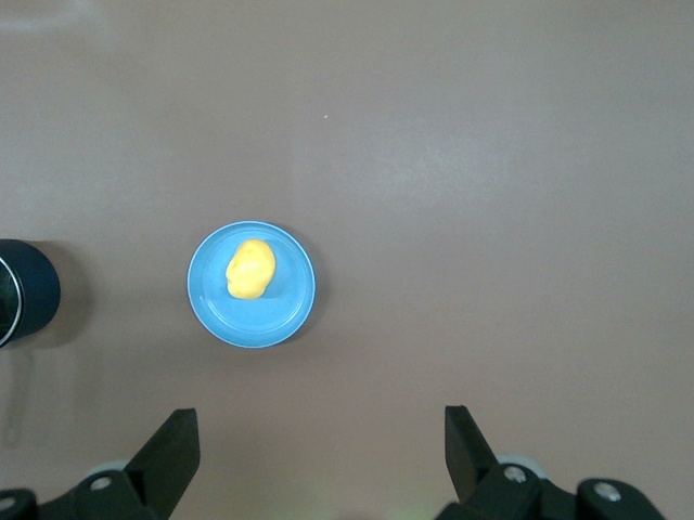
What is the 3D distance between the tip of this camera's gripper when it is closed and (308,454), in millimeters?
606

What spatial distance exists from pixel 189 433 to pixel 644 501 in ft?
0.424

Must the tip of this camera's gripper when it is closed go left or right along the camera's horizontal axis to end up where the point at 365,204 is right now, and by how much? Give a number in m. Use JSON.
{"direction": "right", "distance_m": 0.036}

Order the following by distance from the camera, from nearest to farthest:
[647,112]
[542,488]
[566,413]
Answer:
[542,488] < [647,112] < [566,413]

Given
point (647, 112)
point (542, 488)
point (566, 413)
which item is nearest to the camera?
point (542, 488)

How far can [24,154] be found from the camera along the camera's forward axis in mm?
655

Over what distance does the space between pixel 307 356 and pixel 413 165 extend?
1.148ft

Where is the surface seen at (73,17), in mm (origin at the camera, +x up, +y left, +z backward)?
(371, 420, -632)

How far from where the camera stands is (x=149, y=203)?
2.171ft

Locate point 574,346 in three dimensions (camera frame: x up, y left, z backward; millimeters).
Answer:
(-137, -364, -676)

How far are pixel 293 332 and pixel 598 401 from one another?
0.513 m

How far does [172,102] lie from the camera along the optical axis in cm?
64.3

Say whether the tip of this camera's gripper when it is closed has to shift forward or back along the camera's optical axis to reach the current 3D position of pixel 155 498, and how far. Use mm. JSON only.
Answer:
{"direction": "back", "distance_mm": 47}

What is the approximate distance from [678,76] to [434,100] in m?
0.367

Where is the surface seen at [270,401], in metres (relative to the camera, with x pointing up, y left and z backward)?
(-0.232, 0.131, -0.695)

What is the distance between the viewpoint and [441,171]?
0.649 metres

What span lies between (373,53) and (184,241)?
412mm

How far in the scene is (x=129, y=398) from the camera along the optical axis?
69.9 cm

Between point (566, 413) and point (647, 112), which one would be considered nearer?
point (647, 112)

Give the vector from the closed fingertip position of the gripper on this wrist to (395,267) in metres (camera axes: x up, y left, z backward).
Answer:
(0.051, -0.083, -0.503)

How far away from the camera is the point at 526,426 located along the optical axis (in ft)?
2.273

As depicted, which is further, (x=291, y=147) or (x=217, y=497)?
(x=217, y=497)

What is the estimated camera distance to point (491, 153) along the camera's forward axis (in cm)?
64.4

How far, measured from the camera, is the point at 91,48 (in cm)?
63.6

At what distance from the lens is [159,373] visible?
2.275 ft

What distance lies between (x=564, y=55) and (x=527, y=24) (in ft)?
0.239

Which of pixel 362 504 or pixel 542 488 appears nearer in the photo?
pixel 542 488
